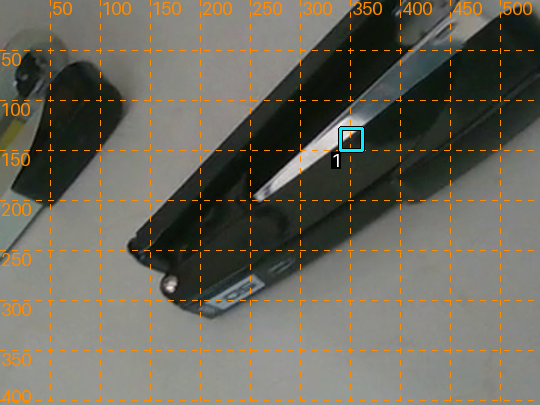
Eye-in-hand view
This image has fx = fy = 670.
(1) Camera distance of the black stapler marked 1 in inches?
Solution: 8.3 in
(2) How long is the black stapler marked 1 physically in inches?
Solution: 5.3 in
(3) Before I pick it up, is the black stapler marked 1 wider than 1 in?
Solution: Yes
